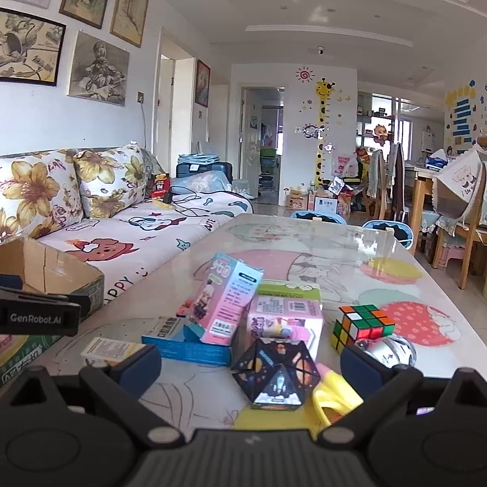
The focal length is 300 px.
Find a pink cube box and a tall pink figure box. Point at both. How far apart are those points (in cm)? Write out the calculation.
Pink cube box: at (286, 318), depth ≈ 24.2 cm
Tall pink figure box: at (226, 302), depth ≈ 25.3 cm
Offset across the image ≈ 5.1 cm
Depth offset = 25.3 − 24.2 = 1.1 cm
Straight-line distance = √(offset across the image² + depth offset²) = √(5.1² + 1.1²) = 5.2 cm
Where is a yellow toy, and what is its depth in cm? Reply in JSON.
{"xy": [333, 398], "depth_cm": 21.0}
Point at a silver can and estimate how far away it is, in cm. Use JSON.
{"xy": [389, 354], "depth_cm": 23.2}
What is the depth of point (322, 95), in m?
3.346
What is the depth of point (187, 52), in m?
2.141
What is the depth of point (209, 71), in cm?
267.9
